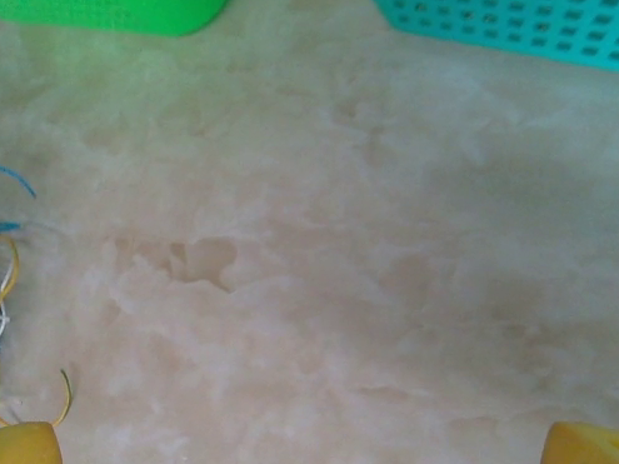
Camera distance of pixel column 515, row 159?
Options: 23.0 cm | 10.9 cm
23.0 cm

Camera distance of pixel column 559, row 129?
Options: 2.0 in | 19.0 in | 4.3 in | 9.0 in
9.0 in

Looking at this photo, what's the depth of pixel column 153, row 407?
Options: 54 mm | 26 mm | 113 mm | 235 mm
235 mm

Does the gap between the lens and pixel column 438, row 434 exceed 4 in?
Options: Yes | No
Yes

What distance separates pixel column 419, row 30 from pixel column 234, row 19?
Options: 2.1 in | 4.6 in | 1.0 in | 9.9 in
4.6 in

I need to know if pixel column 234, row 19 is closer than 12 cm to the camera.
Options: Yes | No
No

